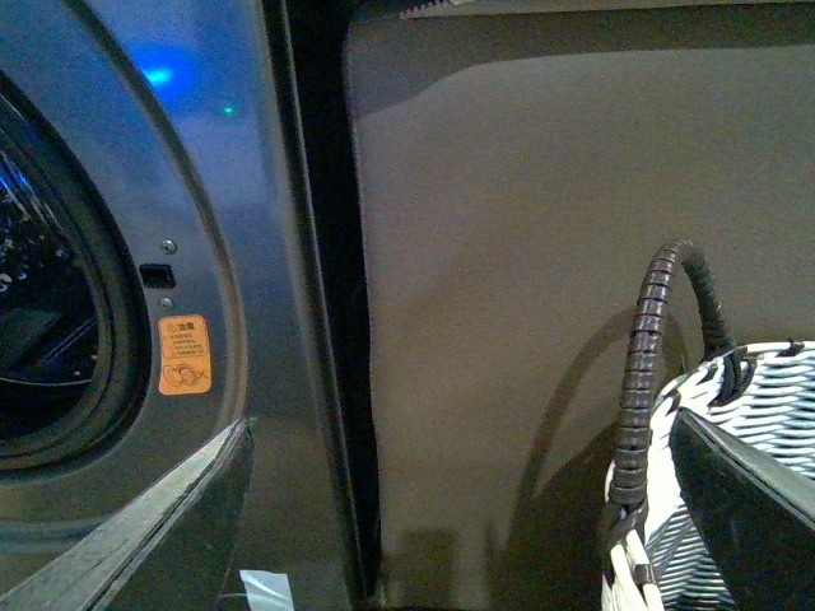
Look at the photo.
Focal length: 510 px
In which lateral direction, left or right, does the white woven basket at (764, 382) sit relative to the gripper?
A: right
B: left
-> A
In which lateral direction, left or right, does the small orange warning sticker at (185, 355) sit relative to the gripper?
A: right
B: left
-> B
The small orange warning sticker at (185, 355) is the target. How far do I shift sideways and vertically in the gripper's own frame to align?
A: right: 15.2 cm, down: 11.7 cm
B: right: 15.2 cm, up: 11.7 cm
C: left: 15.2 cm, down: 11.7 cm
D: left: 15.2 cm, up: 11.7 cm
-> C
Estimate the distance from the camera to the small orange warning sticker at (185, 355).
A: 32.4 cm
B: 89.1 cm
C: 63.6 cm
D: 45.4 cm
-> A
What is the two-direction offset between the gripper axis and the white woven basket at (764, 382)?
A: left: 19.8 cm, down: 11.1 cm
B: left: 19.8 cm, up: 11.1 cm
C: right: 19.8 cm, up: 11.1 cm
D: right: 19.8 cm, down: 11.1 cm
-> D
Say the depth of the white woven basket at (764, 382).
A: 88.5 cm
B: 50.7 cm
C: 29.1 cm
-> C
